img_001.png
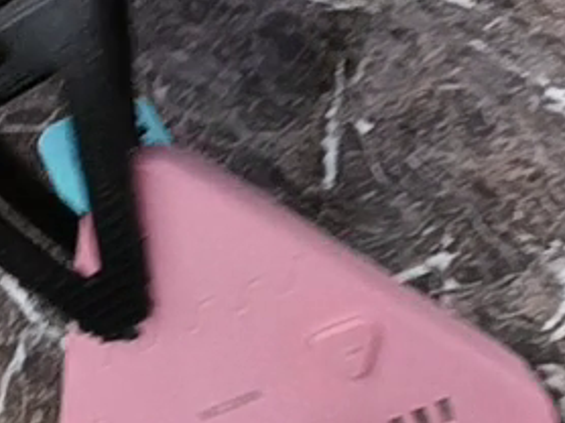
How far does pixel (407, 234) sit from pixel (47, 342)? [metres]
Roughly 0.151 metres
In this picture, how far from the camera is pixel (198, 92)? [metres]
Roughly 0.336 metres
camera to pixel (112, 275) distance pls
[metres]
Roughly 0.150 metres
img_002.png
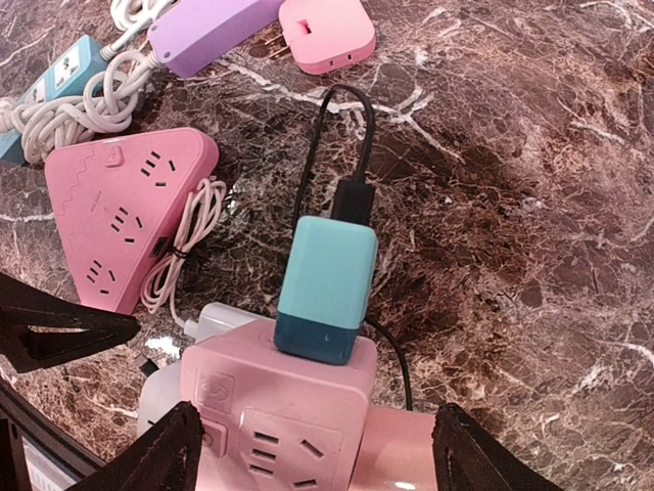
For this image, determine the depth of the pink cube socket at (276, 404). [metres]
Roughly 0.093 metres
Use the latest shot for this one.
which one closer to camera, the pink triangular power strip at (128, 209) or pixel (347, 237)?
Pixel (347, 237)
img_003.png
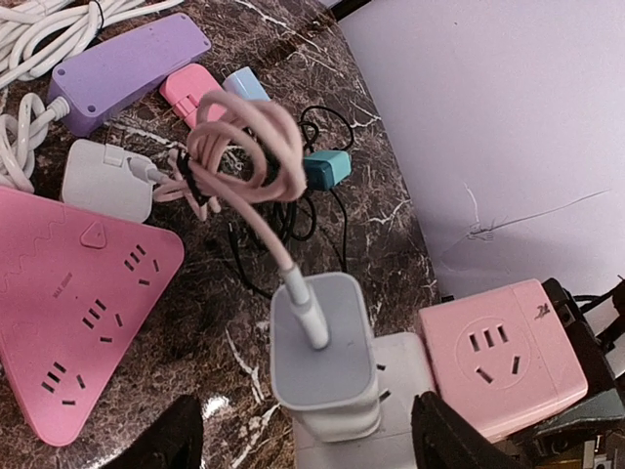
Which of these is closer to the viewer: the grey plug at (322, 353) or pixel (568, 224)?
The grey plug at (322, 353)
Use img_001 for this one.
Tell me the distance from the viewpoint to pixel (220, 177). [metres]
Roughly 0.163 metres
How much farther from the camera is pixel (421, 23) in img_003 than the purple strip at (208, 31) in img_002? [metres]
0.400 metres
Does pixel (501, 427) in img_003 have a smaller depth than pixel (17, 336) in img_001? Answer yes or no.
Yes
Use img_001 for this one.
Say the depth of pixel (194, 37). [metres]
Roughly 0.361 metres
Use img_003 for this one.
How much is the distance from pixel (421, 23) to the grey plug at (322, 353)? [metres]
Roughly 0.760 metres
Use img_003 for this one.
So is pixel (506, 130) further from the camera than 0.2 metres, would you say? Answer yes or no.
Yes
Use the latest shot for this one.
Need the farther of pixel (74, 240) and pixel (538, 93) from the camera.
Pixel (538, 93)
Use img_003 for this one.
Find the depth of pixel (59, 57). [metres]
Roughly 0.160 metres
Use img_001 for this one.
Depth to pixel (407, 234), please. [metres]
Roughly 0.285 metres
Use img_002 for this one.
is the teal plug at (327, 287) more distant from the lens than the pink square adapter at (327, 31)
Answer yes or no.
No
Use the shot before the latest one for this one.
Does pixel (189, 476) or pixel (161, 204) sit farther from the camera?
Pixel (161, 204)
